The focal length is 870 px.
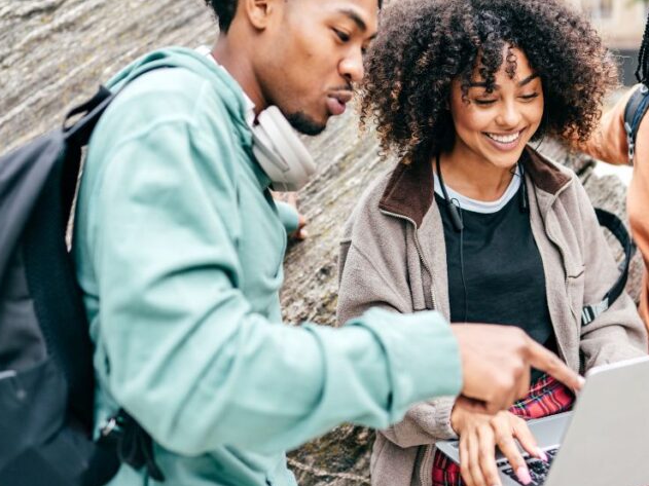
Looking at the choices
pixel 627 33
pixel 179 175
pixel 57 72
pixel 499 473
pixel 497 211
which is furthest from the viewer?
pixel 627 33

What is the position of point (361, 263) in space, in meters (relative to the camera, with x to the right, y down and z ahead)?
(0.10, 0.05, 2.26)

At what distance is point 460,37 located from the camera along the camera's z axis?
2.36 meters

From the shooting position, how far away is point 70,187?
1.48 m

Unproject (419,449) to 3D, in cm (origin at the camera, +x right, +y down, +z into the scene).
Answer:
(26, 56, 236)

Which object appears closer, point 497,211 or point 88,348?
point 88,348

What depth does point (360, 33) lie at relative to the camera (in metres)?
1.63

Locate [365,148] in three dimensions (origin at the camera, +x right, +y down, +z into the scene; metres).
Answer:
(0.18, -0.41, 3.71)

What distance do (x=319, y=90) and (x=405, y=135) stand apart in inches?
38.1

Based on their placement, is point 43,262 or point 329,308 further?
point 329,308

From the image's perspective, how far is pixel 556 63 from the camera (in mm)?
2460

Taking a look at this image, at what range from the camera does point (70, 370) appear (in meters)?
1.41

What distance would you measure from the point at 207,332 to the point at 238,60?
64 cm

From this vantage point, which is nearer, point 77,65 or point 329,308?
point 329,308

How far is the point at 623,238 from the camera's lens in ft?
8.81

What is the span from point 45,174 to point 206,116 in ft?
0.83

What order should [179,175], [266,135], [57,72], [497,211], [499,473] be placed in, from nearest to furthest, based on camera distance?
[179,175]
[266,135]
[499,473]
[497,211]
[57,72]

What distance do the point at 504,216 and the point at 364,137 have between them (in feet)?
4.45

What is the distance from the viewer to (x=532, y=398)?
2.42 metres

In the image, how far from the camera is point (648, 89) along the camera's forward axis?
8.93 ft

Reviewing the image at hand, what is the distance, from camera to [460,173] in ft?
8.12

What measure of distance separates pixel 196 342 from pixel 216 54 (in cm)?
70

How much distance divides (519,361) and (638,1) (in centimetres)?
3309
